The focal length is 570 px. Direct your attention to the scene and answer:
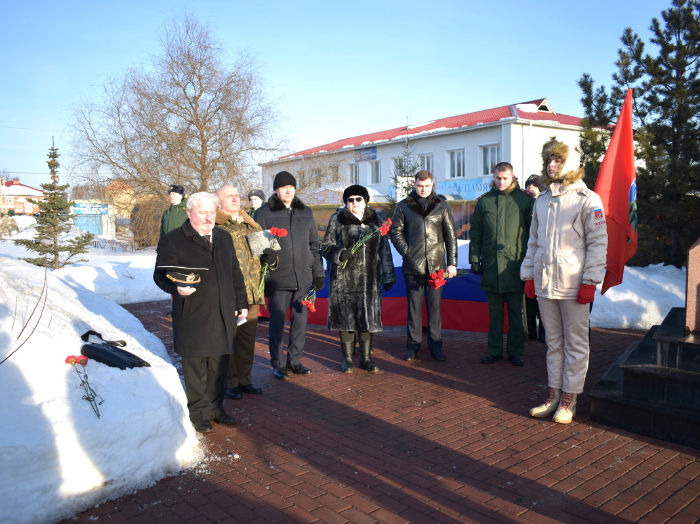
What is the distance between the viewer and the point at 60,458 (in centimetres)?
316

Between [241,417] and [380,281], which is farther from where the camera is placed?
[380,281]

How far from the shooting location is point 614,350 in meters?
6.76

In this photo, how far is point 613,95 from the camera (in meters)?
10.8

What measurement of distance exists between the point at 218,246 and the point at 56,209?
1544 centimetres

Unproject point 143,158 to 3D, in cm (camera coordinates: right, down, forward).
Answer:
(-761, -381, 2109)

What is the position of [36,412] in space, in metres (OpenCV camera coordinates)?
(-1.78, 0.86, 3.27)

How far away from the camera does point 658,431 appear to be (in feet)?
13.4

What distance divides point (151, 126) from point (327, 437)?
18.9 meters

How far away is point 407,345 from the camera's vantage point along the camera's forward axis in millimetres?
6396

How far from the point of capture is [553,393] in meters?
4.65

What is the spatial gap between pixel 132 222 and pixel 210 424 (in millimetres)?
19927

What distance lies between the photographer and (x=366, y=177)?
1486 inches

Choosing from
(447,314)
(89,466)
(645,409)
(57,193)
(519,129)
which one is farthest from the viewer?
(519,129)

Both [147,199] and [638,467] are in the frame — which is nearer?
[638,467]

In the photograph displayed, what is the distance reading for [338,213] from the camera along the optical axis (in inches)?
243

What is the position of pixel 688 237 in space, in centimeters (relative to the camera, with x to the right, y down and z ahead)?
(607, -44, 1009)

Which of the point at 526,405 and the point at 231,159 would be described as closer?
the point at 526,405

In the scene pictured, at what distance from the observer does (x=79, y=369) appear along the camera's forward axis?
375 cm

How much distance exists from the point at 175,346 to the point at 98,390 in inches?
27.7

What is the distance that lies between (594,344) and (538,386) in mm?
2166

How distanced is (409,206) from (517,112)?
25654 millimetres

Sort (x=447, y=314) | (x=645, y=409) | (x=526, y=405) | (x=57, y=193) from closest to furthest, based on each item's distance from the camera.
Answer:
(x=645, y=409) → (x=526, y=405) → (x=447, y=314) → (x=57, y=193)
